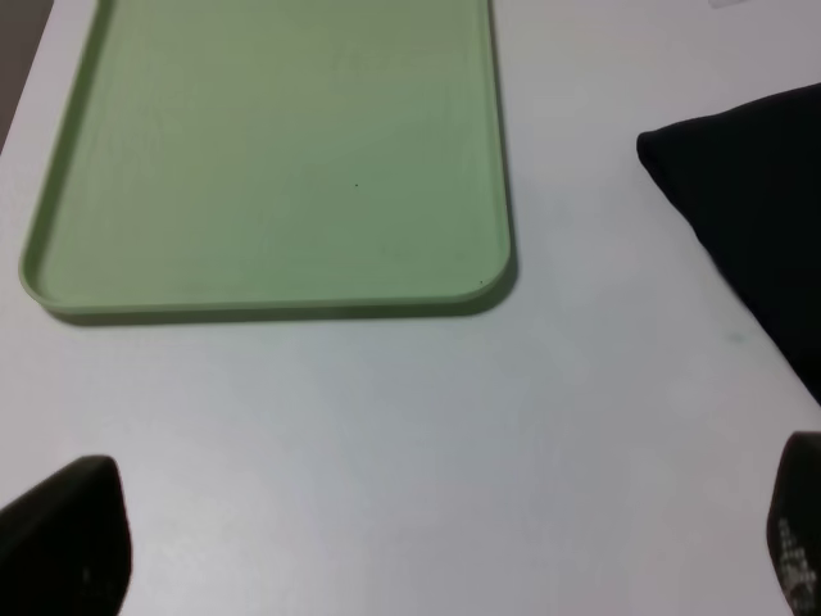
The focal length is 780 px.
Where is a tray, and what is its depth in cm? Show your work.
Position in the image: (271, 143)
Edges: (50, 162), (504, 162)
Apparent size = 504 - 50 = 454 px
Actual size ≈ 26.8 cm
Depth = focal length · actual size / apparent size = 780 · 26.8 / 454 = 46.0 cm
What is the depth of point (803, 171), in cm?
42.7
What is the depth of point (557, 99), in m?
0.49
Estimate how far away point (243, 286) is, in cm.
42.1
